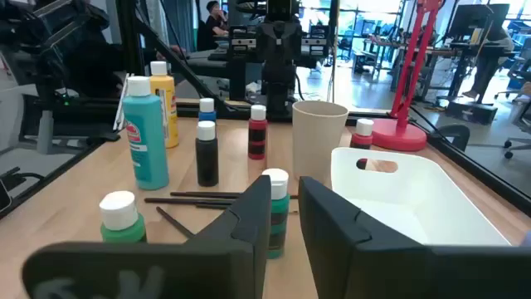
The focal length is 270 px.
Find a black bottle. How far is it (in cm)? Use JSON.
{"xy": [205, 140], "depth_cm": 39.0}
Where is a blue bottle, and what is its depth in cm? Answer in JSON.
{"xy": [143, 113], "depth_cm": 35.0}
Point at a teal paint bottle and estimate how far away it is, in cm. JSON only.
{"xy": [279, 175], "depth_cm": 27.4}
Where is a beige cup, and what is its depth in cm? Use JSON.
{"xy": [319, 116], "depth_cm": 40.1}
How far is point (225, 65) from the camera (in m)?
1.191
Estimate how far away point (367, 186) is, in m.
0.411
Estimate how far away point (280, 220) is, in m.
0.281
